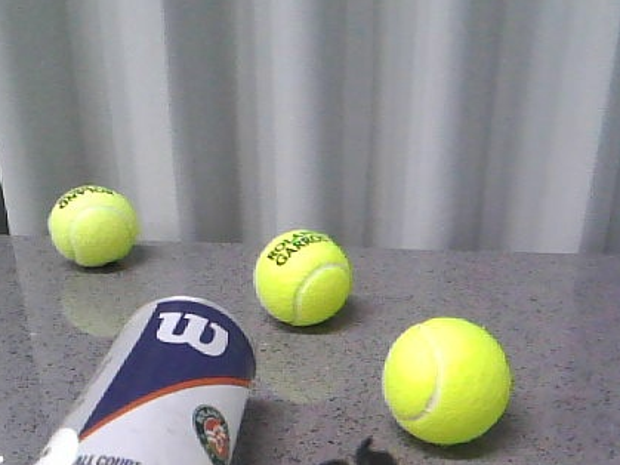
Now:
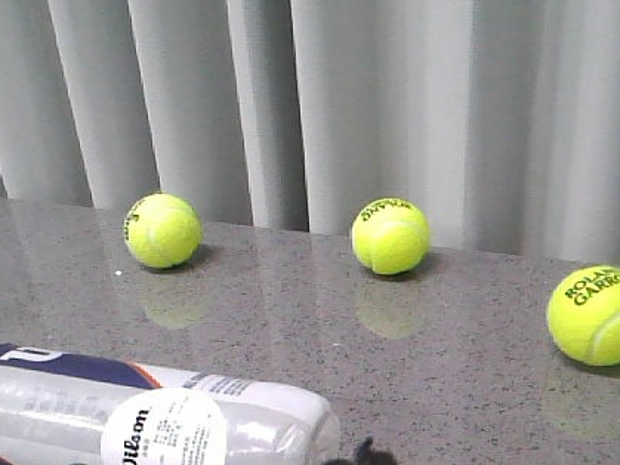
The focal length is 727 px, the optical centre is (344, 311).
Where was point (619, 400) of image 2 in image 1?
[323, 352]
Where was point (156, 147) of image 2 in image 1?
out of view
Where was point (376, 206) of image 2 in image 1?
[74, 194]
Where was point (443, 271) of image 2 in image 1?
[154, 261]
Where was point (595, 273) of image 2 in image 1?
[292, 236]
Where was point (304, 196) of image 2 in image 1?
out of view
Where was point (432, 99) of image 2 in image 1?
[129, 89]
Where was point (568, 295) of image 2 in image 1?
[270, 258]
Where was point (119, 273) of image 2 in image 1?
out of view
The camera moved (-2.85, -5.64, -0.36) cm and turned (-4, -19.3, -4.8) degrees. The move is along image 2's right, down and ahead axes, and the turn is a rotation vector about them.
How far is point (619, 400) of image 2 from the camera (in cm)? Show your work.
Match in image 1: (323, 352)
Lens distortion: small
Without the rotation = (323, 352) rotated by (4, 19.3, 4.8) degrees = (573, 310)
Parallax in y = 310 - 400 = -90 px
Pixels from centre = 310 - 311 = -1 px
Depth = (focal length * move down - pixels from centre * move ahead) / parallax = (727 * (-5.64) - (-1) * (-0.36)) / (-90) = (-4100.28 - 0.36) / (-90) = -4100.64 / (-90) = 45.6 cm
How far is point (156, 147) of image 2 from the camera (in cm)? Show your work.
Match in image 1: out of view, so can't triangulate
Depth by eye: about 77.3 cm
